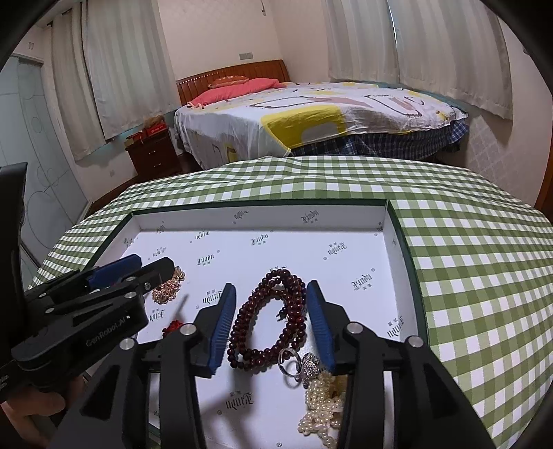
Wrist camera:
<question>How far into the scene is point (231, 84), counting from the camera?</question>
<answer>approximately 1.688 m</answer>
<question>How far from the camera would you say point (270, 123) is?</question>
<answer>approximately 0.405 m</answer>
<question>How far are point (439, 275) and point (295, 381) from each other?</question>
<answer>approximately 0.151 m</answer>
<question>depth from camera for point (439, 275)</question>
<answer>approximately 0.143 m</answer>
